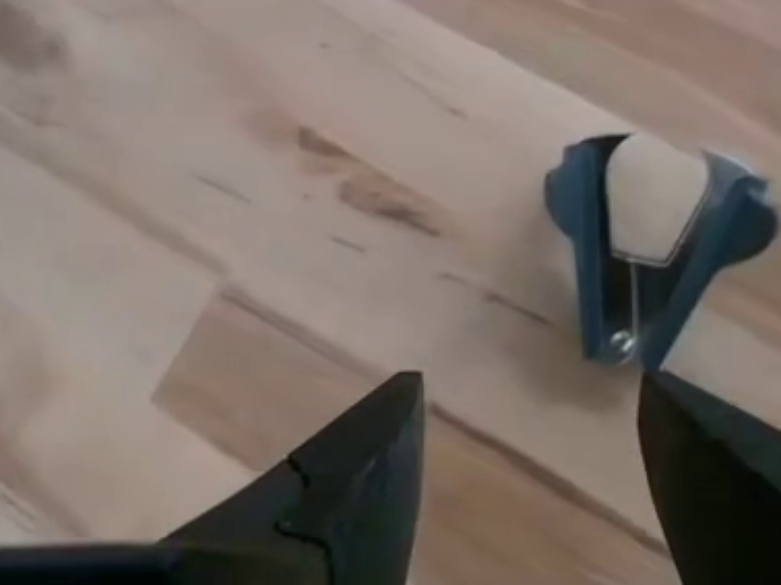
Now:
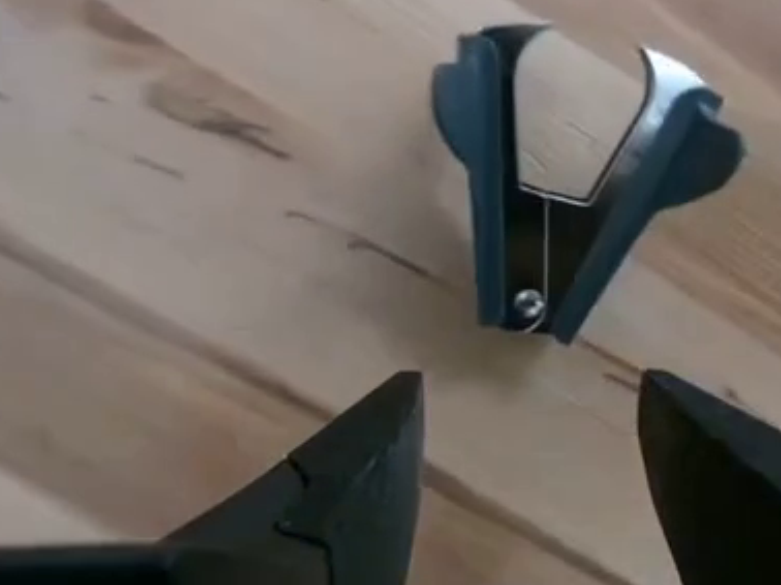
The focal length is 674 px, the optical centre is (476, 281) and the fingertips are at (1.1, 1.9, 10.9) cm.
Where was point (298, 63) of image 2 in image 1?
[446, 164]
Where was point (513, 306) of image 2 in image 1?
[610, 344]
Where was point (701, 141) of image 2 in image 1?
[748, 216]
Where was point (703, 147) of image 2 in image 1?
[749, 221]
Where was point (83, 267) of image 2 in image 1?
[295, 317]
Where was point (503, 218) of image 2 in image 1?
[600, 277]
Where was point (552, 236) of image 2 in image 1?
[639, 290]
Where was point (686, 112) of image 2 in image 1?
[738, 194]
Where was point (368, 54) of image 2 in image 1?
[499, 156]
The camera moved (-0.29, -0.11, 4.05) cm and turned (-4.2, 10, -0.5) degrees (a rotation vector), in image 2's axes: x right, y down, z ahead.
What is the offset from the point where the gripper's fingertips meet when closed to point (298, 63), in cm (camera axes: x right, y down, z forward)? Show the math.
In image 1: (446, 164)
Lens distortion: small
With the camera's turn undone = (446, 164) rotated by (4.2, -10, 0.5) degrees = (326, 108)
Disparity in y = 108 - 63 = 45 px
Pixels from centre = 108 - 281 = -173 px
Depth = (focal length * move down - pixels from centre * move ahead) / disparity = (674 * (-0.11) - (-173) * 4.05) / 45 = (-74.14 - (-700.65)) / 45 = 626.51 / 45 = 13.9 cm
Right of the camera = (x - centre x) * depth / focal length = (298 - 476) * 13.9 / 674 = -3.7 cm
Down from the camera = (y - centre y) * depth / focal length = (63 - 281) * 13.9 / 674 = -4.5 cm
From the fingertips = (right, down, depth) - fingertips = (-3.7, -4.5, 13.9) - (1.1, 1.9, 10.9) = (-4.8, -6.4, 3.0) cm
Between the fingers? no
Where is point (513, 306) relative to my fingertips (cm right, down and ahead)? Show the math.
In image 1: (610, 344)
Lens distortion: small
With the camera's turn undone = (610, 344) rotated by (4.2, -10, 0.5) degrees = (490, 294)
Disparity in x = 490 - 513 = -23 px
Pixels from centre = 490 - 476 = 14 px
Depth = (focal length * move right - pixels from centre * move ahead) / disparity = (674 * (-0.29) - 14 * 4.05) / (-23) = (-195.46 - 56.7) / (-23) = -252.16 / (-23) = 11.0 cm
Right of the camera = (x - centre x) * depth / focal length = (513 - 476) * 11.0 / 674 = 0.6 cm
Down from the camera = (y - centre y) * depth / focal length = (306 - 281) * 11.0 / 674 = 0.4 cm
From the fingertips = (right, down, depth) - fingertips = (0.6, 0.4, 11.0) - (1.1, 1.9, 10.9) = (-0.5, -1.5, 0.1) cm
Between the fingers? maybe
